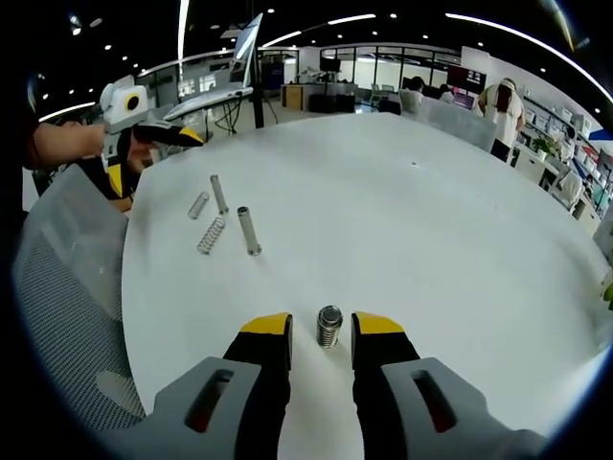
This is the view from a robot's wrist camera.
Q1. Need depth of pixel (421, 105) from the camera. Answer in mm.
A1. 841 millimetres

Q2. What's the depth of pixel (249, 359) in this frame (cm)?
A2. 6.4 centimetres

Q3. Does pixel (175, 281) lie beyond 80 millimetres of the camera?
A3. Yes

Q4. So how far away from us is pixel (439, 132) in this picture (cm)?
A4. 75.0 centimetres

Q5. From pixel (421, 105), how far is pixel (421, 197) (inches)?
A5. 35.1 inches

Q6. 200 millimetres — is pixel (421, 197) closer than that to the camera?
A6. No

